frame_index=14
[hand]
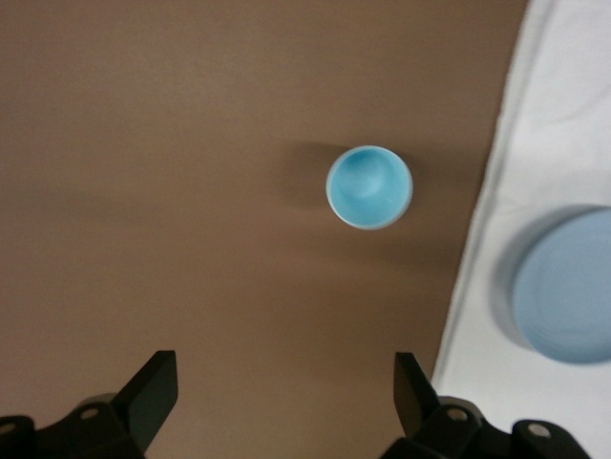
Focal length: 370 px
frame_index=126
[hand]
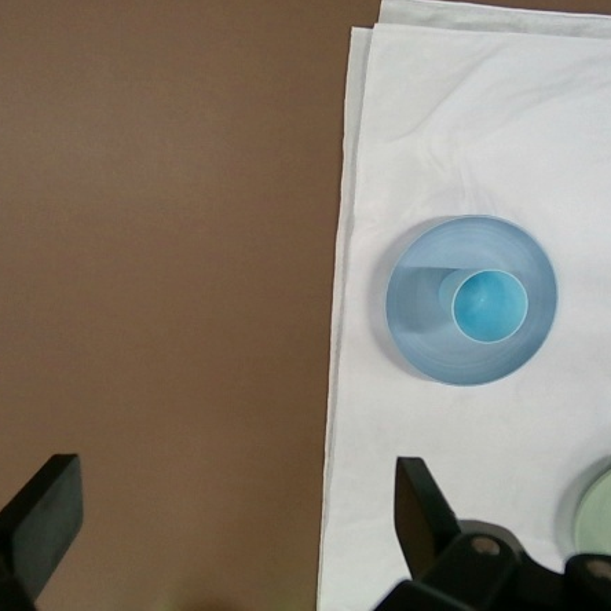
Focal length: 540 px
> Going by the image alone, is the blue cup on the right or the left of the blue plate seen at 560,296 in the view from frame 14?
Left
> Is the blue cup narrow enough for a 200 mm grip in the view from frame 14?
Yep
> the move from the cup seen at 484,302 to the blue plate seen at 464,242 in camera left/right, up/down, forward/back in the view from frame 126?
14 mm left, 67 mm up and 25 mm forward
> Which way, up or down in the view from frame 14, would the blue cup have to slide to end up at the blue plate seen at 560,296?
Down
